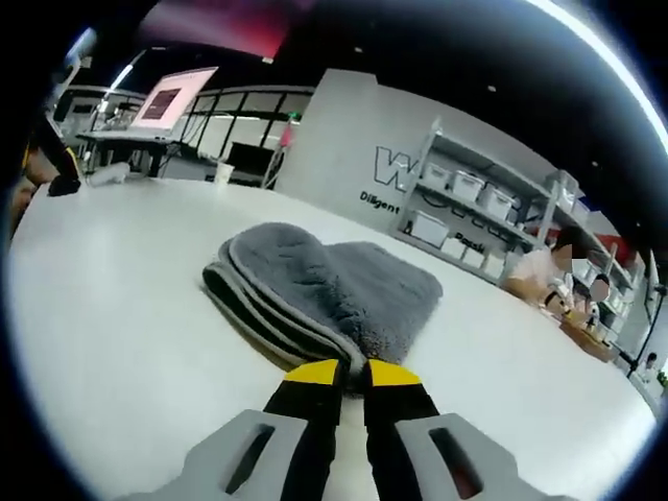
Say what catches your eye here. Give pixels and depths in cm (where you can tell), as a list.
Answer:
- folded grey towel (324, 291)
- shelving (477, 211): 185.8 cm
- white table (116, 346)

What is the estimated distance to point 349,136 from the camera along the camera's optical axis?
257.7 cm

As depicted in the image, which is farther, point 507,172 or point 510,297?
point 507,172

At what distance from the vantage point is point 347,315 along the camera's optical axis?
152mm

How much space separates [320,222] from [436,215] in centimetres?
228.3

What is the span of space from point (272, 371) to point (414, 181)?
2.127 meters

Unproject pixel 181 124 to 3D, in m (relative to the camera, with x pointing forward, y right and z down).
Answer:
(3.735, -4.333, -3.497)

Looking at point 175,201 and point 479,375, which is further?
point 175,201

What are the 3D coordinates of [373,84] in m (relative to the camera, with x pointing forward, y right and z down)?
(2.328, 0.361, -2.399)

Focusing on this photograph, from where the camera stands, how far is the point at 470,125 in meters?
2.214

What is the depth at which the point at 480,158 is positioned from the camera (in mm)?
1865

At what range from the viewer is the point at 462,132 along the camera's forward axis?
89.20 inches

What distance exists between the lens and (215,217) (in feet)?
1.181

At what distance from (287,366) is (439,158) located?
9.304 ft

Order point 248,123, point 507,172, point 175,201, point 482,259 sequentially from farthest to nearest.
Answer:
point 248,123 > point 482,259 > point 507,172 > point 175,201

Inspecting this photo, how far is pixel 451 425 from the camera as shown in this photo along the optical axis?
5.0 cm

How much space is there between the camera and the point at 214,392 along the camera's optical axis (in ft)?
0.289

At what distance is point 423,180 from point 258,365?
233.9cm
